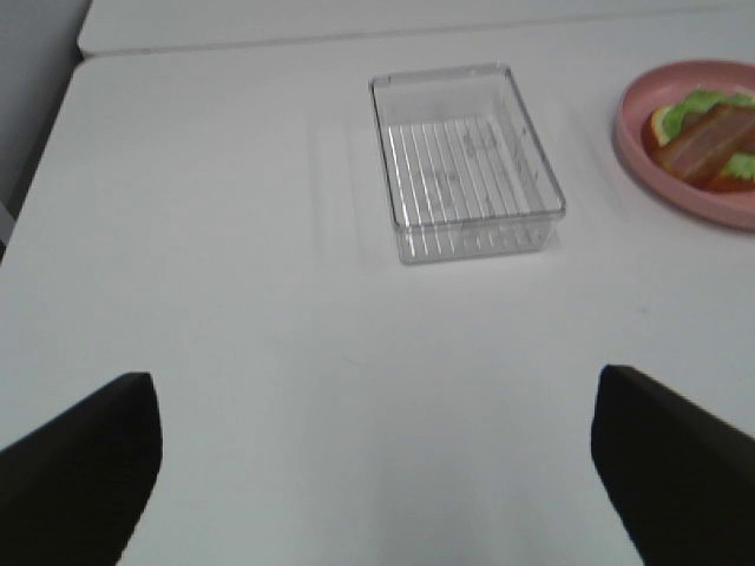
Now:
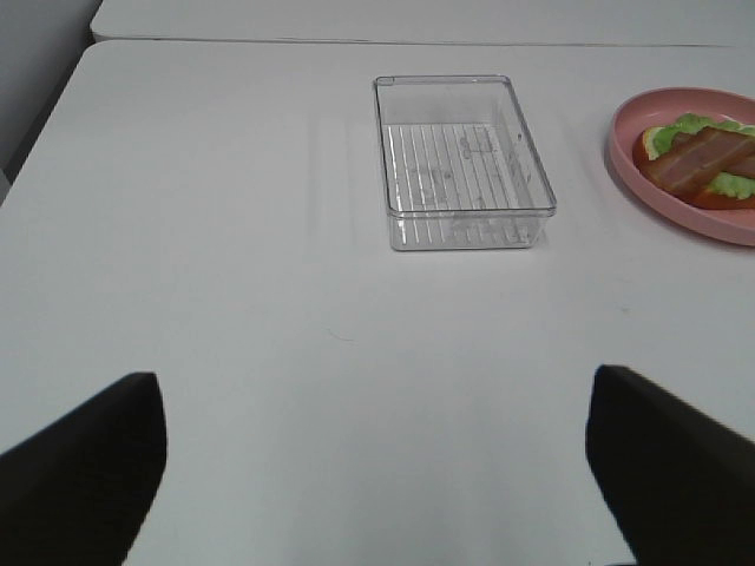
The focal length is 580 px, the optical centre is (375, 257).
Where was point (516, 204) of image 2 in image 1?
[525, 204]
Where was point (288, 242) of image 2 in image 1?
[296, 262]
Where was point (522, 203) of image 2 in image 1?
[531, 203]
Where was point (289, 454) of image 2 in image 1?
[314, 488]
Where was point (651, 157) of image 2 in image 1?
[662, 142]
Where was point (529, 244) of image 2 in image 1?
[540, 246]
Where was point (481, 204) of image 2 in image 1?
[489, 206]
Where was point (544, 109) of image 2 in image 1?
[547, 94]
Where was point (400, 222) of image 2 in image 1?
[408, 236]
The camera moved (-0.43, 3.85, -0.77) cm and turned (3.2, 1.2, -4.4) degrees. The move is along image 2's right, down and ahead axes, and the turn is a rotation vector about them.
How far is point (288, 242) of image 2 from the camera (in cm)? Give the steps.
Same point in image 1: (296, 262)
Lens distortion: small
Without the rotation = (296, 262) rotated by (-3.2, -1.2, 4.4) degrees = (282, 288)
Disparity in y = 288 - 242 = 46 px
Pixels from centre = 288 - 257 = 31 px
Depth = (focal length * move down - pixels from centre * move ahead) / disparity = (580 * 3.85 - 31 * (-0.77)) / 46 = (2233 - (-23.87)) / 46 = 2256.87 / 46 = 49.1 cm
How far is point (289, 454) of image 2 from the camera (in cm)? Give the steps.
Same point in image 1: (314, 488)
Lens distortion: small
Without the rotation = (314, 488) rotated by (-3.2, -1.2, 4.4) degrees = (281, 521)
Disparity in y = 521 - 454 = 67 px
Pixels from centre = 521 - 257 = 264 px
Depth = (focal length * move down - pixels from centre * move ahead) / disparity = (580 * 3.85 - 264 * (-0.77)) / 67 = (2233 - (-203.28)) / 67 = 2436.28 / 67 = 36.4 cm
